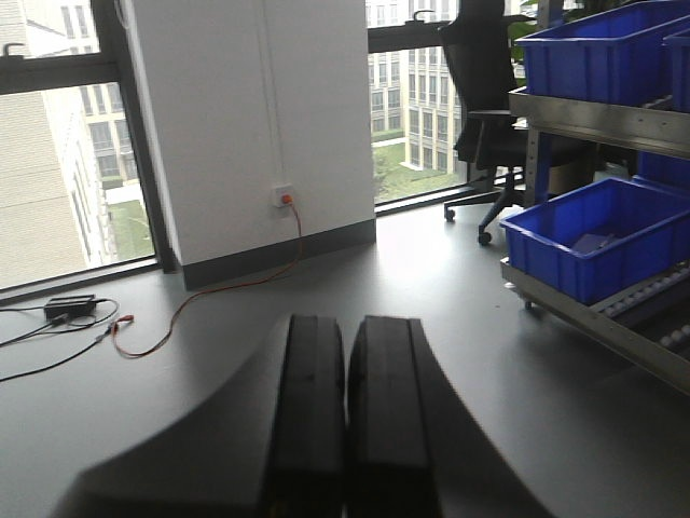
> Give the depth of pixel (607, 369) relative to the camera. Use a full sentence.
Pixel (607, 369) has a depth from the camera of 4.9 ft.
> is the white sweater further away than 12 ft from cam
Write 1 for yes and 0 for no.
I can't see the white sweater here.
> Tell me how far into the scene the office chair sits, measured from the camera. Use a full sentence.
Measured from the camera, the office chair is 8.1 ft away.
